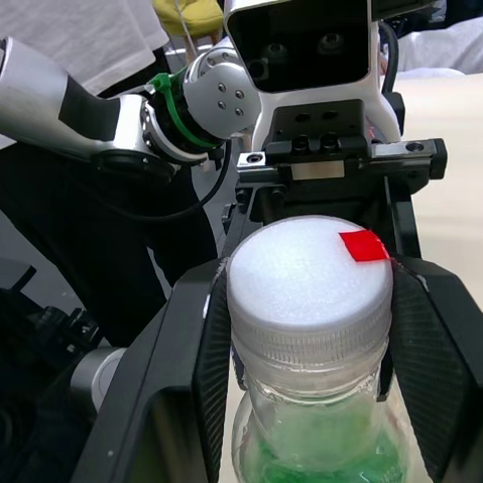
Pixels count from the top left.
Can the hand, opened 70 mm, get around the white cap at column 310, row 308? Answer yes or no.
Yes
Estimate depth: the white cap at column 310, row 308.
Roughly 0.078 m
